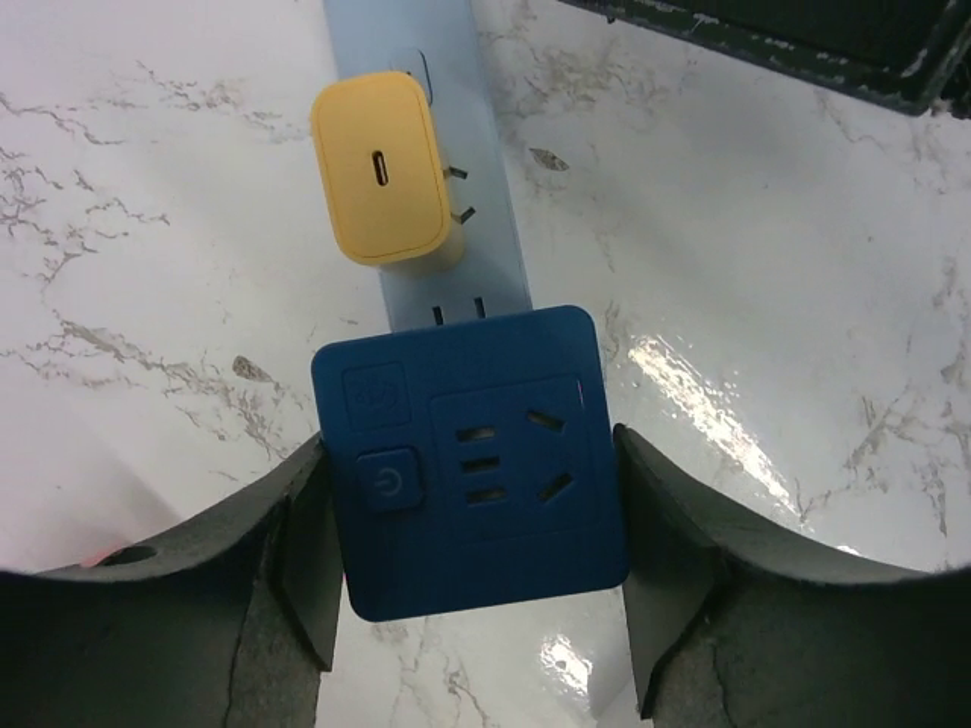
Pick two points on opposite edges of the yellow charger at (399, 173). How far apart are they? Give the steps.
Physical span ~ 2.8 cm
Opposite edges: (325, 193), (442, 162)
Span in pixels = sqrt((442 - 325)**2 + (193 - 162)**2) = 121 px
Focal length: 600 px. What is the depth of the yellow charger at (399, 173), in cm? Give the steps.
Distance from the camera = focal length * physical span / span in pixels = 600 * 2.8 / 121 = 13.9 cm
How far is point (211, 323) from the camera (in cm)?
21.3
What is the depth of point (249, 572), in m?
0.08
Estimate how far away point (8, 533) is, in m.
0.22
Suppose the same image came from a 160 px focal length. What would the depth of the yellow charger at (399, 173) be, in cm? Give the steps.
Distance from the camera = focal length * physical span / span in pixels = 160 * 2.8 / 121 = 3.7 cm
